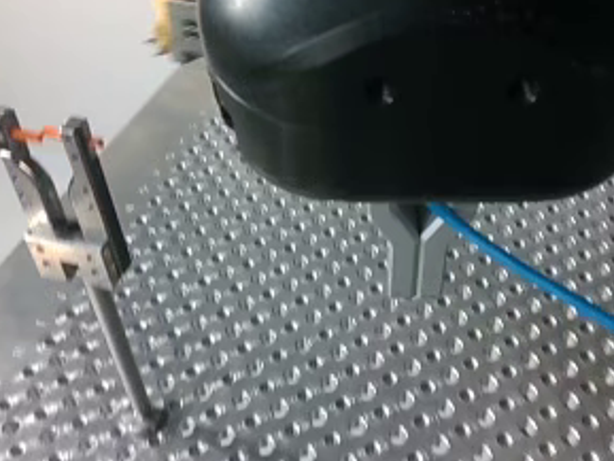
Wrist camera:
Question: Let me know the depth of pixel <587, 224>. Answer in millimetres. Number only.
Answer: 413

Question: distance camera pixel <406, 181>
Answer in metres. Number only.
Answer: 0.09

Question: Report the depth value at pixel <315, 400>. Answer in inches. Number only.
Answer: 13

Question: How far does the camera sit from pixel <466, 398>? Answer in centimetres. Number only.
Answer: 32

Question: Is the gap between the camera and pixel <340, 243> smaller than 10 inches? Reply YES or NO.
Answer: NO.

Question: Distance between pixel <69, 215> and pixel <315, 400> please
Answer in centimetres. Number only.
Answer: 15

